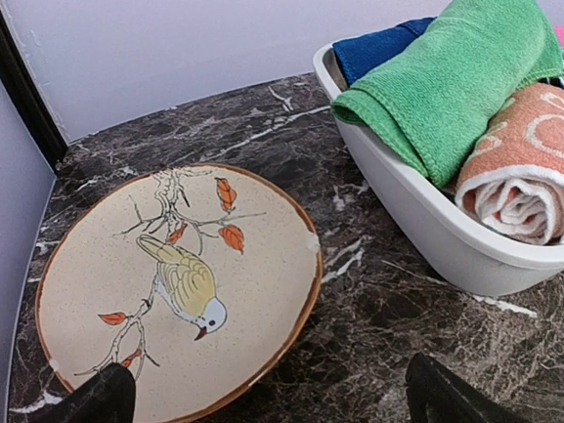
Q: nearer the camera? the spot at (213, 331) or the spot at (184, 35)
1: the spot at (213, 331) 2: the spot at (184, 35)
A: 1: the spot at (213, 331)
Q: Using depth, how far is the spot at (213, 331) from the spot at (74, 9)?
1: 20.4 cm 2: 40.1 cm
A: 2: 40.1 cm
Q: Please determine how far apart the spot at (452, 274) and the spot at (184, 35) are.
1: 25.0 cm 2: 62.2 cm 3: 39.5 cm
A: 3: 39.5 cm
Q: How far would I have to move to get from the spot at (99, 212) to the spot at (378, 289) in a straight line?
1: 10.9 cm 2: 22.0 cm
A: 2: 22.0 cm
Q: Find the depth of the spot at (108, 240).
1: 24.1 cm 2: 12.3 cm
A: 1: 24.1 cm
